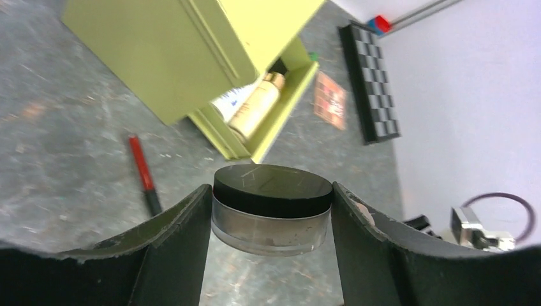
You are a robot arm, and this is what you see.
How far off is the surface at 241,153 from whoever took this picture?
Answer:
Depth: 35.8 cm.
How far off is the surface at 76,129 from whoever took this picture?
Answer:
Depth: 27.9 cm.
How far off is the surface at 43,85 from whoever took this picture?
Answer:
Depth: 26.6 cm.
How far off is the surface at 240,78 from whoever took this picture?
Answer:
Depth: 23.0 cm.
